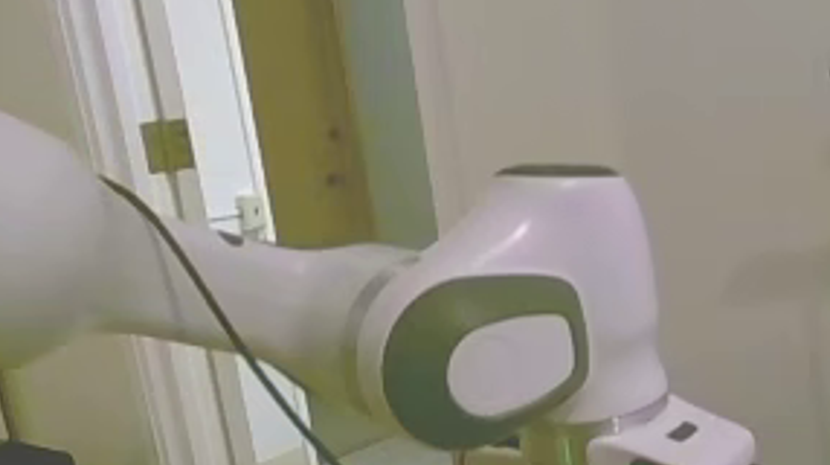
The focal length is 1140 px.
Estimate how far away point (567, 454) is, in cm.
61.0
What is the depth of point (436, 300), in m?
0.530
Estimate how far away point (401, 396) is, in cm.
53.5
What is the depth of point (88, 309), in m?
0.480
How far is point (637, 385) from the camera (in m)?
0.604
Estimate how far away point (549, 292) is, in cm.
55.1
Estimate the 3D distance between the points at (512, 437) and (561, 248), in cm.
15.5
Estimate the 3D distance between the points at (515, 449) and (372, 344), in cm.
16.9
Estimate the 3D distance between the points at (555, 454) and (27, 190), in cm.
29.6
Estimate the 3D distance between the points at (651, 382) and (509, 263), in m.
0.110
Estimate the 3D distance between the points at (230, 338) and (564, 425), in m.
0.181
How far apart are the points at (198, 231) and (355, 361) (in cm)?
10.9
